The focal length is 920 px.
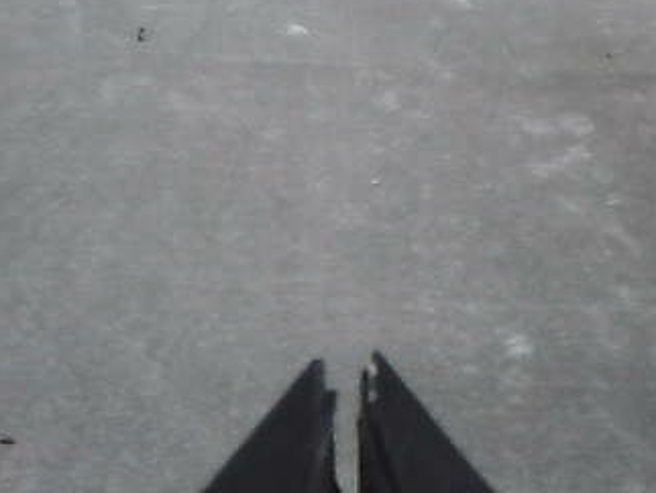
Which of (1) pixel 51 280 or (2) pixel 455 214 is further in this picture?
(2) pixel 455 214

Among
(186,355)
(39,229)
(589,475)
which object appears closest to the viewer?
(589,475)

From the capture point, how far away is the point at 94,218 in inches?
12.98

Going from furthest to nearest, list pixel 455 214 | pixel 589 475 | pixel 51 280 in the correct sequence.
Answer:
pixel 455 214 > pixel 51 280 > pixel 589 475

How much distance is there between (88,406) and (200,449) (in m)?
0.035

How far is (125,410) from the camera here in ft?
0.864

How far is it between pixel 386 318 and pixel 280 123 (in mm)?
124

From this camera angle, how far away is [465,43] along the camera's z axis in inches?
18.23

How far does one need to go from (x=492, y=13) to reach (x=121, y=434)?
33.2 cm

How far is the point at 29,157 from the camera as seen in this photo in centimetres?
35.8

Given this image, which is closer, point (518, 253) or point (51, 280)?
point (51, 280)

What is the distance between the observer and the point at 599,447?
264 mm

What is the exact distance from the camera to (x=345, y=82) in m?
0.423

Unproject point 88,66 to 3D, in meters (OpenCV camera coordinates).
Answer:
(-0.109, -0.082, 0.420)

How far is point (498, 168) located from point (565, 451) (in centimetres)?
14.3

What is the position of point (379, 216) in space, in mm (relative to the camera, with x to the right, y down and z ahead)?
(19, -11, 342)

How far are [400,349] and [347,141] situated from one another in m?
0.122

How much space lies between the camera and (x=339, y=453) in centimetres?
11.5

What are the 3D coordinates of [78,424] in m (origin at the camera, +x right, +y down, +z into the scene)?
(-0.068, 0.048, 0.259)

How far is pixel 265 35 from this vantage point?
457 mm

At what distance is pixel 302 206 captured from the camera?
1.127 feet

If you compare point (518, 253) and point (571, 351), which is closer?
point (571, 351)

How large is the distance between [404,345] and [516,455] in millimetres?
49
